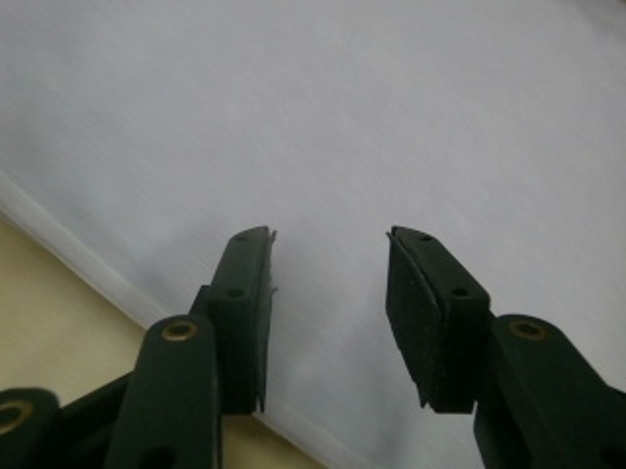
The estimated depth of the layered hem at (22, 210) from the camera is 13 centimeters.
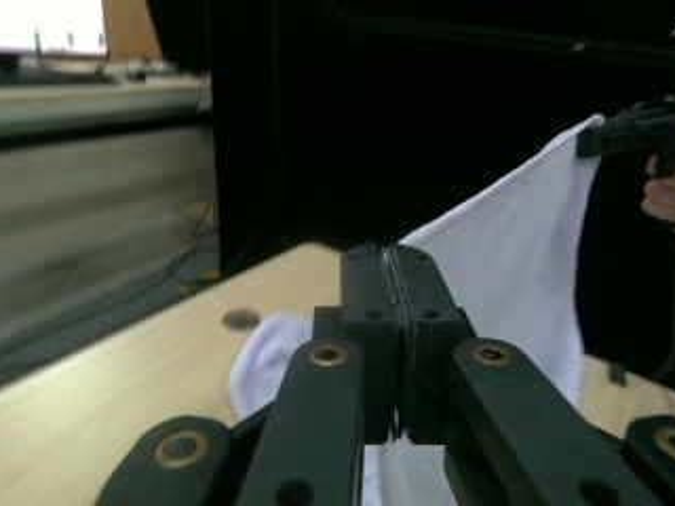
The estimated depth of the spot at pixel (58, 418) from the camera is 44 centimeters.
